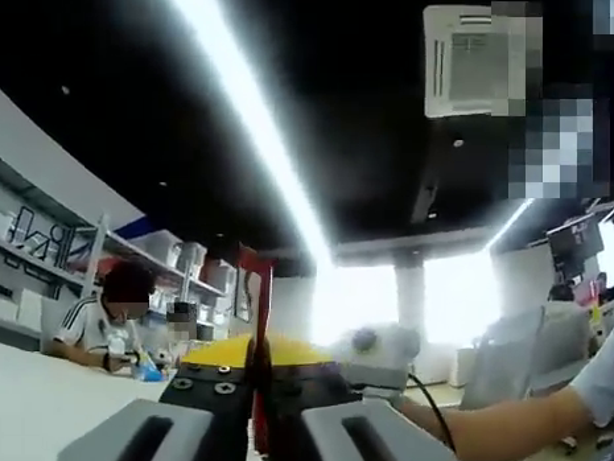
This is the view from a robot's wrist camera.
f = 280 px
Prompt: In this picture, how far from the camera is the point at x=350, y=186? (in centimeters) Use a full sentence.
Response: In this image, the depth of the point at x=350, y=186 is roughly 303.2 centimeters.

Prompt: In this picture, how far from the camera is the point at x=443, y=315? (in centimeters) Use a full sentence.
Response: In this image, the depth of the point at x=443, y=315 is roughly 451.3 centimeters.

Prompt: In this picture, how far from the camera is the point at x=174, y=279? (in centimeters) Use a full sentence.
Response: In this image, the depth of the point at x=174, y=279 is roughly 333.0 centimeters.

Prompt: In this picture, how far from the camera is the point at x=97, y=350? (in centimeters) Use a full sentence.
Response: In this image, the depth of the point at x=97, y=350 is roughly 88.6 centimeters.

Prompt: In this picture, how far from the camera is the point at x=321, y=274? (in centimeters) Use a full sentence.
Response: In this image, the depth of the point at x=321, y=274 is roughly 546.4 centimeters.

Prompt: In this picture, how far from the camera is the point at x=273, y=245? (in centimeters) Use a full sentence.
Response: In this image, the depth of the point at x=273, y=245 is roughly 440.7 centimeters.

